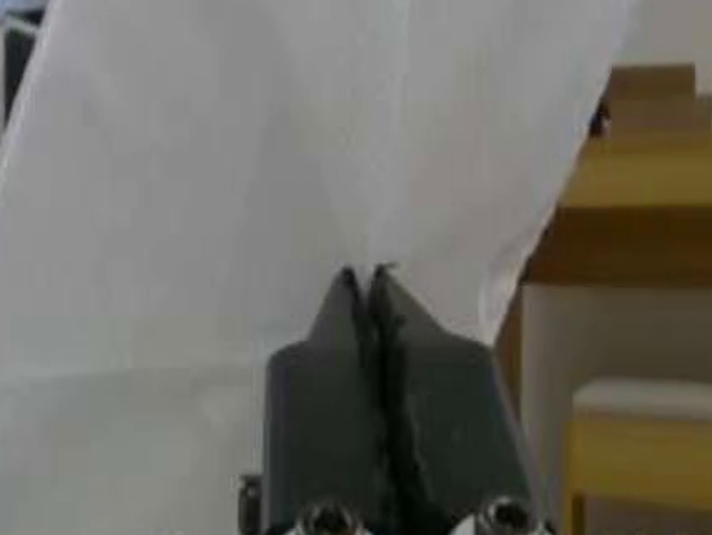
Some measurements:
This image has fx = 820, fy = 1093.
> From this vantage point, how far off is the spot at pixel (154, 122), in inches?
Approximately 5.8 in.
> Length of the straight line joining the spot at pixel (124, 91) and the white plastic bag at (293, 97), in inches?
They're about 1.2 in apart.
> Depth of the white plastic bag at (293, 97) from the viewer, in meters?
Looks like 0.146 m.
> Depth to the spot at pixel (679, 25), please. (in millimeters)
It's 1983 mm away.
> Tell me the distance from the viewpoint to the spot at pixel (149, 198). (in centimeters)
Estimated at 14.6 cm.
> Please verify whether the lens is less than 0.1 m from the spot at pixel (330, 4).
no
